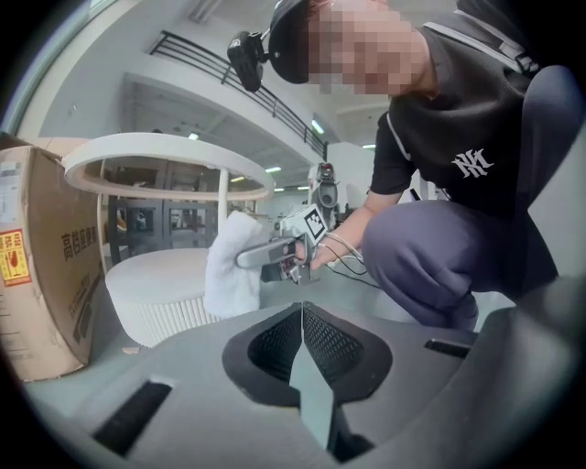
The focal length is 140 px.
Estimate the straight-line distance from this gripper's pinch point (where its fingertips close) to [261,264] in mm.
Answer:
129

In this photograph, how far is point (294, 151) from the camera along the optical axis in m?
3.332

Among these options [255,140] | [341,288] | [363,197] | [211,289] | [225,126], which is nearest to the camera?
[211,289]

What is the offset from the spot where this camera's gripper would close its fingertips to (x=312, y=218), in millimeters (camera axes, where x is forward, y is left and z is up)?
(175, -21, 87)

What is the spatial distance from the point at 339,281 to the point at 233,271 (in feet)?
2.248

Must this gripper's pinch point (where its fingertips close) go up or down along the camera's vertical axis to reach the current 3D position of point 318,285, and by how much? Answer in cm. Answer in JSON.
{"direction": "down", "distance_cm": 21.5}

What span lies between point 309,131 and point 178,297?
4.825 metres

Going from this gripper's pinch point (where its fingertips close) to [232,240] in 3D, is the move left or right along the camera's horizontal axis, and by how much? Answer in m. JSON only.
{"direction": "left", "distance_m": 0.106}

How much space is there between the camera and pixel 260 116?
229.1 cm

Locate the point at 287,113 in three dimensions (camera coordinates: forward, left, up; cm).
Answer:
(297.7, 29.1, 322.4)

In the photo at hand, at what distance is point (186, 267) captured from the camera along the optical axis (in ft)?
1.198

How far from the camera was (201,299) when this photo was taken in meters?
0.250

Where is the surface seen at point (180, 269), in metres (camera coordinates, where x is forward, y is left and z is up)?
(0.340, 0.358, -0.107)

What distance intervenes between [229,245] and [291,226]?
0.129 meters

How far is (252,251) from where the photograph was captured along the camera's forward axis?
209 mm

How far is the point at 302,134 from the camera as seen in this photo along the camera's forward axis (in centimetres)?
353.4

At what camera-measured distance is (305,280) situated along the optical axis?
289mm

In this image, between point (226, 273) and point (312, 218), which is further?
point (312, 218)

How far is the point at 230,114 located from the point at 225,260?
309.2 cm

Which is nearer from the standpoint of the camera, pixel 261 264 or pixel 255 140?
pixel 261 264

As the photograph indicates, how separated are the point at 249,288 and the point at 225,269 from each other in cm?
5.1

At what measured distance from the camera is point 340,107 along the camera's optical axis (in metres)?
4.046

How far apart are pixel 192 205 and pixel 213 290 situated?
1.067 meters

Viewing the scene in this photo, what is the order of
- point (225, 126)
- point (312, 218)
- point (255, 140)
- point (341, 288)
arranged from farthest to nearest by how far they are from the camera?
point (255, 140)
point (225, 126)
point (341, 288)
point (312, 218)

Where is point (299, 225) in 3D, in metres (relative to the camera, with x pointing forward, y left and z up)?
(0.271, -0.002, 0.017)

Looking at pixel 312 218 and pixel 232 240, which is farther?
pixel 312 218

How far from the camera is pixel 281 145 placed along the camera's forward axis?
3081 mm
